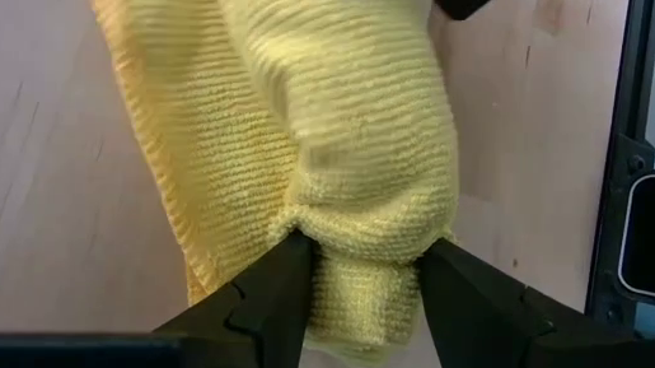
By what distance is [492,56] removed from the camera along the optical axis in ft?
0.492

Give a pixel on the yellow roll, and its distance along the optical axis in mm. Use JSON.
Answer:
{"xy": [361, 283], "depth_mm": 94}

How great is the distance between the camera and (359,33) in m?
0.093

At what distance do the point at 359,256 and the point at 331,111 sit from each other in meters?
0.033

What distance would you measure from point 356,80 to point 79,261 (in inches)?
3.12

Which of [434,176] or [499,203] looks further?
[499,203]

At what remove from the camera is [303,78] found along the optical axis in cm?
9.3

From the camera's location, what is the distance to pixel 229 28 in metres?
0.103

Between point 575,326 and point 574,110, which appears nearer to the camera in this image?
point 575,326

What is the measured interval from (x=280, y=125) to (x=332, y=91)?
0.70 inches

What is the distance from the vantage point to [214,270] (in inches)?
4.04

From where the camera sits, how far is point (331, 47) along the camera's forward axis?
9.3 centimetres

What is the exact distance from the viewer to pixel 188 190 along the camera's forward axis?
10.2cm

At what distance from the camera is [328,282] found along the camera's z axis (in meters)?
0.096

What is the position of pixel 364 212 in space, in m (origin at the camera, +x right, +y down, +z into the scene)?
(0.008, 0.006, 0.094)

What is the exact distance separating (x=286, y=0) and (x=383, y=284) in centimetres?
6.9

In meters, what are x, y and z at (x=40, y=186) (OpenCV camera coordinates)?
(-0.068, 0.001, 0.097)
